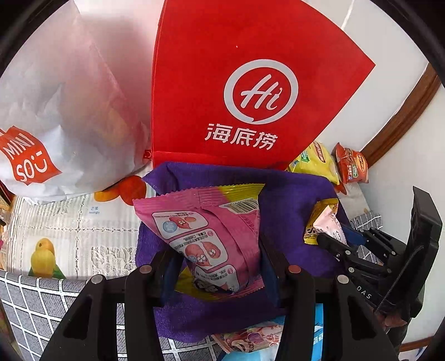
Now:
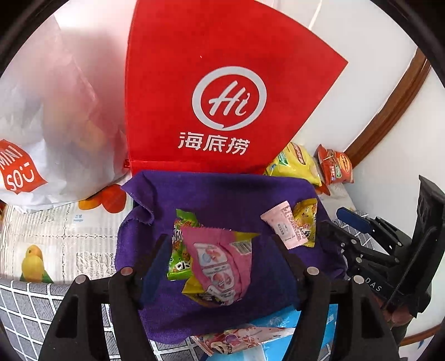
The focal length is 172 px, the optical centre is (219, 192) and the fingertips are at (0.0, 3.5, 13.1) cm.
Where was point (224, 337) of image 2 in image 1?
[247, 335]
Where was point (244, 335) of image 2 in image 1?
[268, 333]
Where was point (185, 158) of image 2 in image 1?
[210, 150]
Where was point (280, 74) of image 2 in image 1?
[312, 71]
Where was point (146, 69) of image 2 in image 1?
[178, 57]
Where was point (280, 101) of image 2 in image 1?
[310, 98]
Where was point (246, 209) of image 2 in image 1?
[268, 206]
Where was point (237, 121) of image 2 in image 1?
[267, 115]
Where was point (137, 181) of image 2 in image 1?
[160, 173]
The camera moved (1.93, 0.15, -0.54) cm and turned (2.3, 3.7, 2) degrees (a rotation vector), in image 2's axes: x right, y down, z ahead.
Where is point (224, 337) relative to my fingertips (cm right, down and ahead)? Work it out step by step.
Match in image 1: (247, 335)
Lens distortion: too large to triangulate
Estimated depth ≈ 12.8 cm
Right of the camera ≈ 0.6 cm
Down from the camera ≈ 14.8 cm
From the fingertips = (right, down, depth) - fingertips = (0.6, 14.8, 12.8) - (0.0, 3.5, 13.1) = (0.6, 11.3, -0.3) cm
Between the fingers? no
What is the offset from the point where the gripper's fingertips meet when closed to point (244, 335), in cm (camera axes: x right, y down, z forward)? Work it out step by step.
Match in image 1: (268, 333)
Lens distortion: too large to triangulate
Estimated depth ≈ 11.8 cm
Right of the camera ≈ 2.3 cm
Down from the camera ≈ 13.3 cm
From the fingertips = (right, down, depth) - fingertips = (2.3, 13.3, 11.8) - (0.0, 3.5, 13.1) = (2.3, 9.8, -1.3) cm
Between the fingers? no
